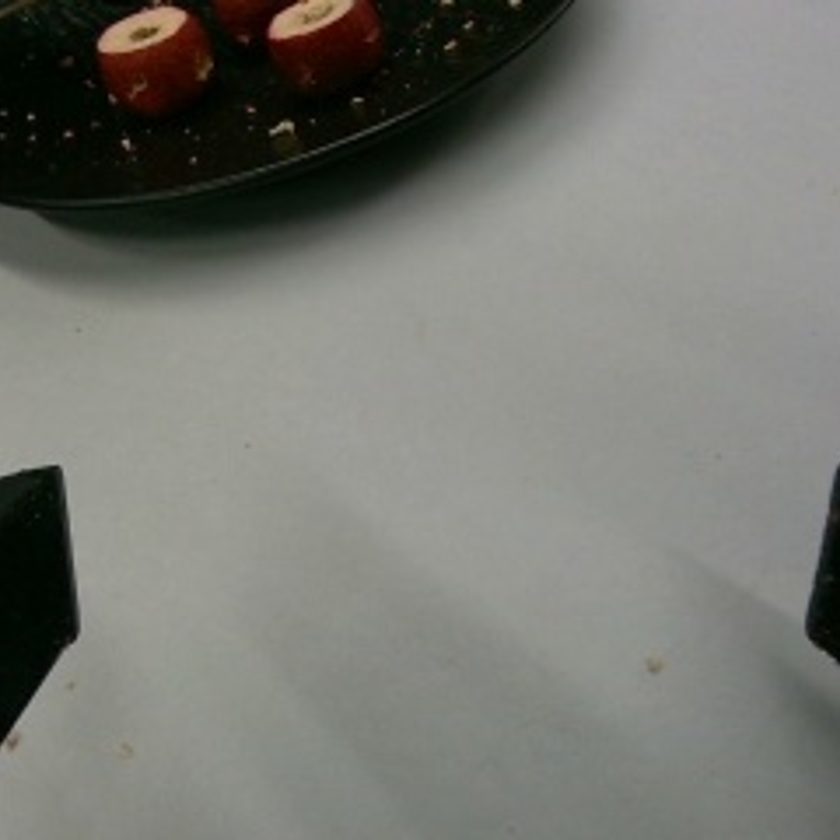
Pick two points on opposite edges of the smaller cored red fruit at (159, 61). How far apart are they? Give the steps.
True size ≈ 2.9 cm
Endpoints: (103, 80), (206, 46)
Size in pixels = √((206 − 103)² + (80 − 46)²) = 108 px
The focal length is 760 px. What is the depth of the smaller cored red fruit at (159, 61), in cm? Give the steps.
Distance = focal length × true size ÷ size in pixels = 760 × 2.9 ÷ 108 = 20.4 cm
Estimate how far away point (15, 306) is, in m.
0.192
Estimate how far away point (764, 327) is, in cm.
13.9
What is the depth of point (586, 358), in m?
0.144
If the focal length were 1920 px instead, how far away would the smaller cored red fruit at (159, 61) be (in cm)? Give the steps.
Distance = focal length × true size ÷ size in pixels = 1920 × 2.9 ÷ 108 = 51.6 cm
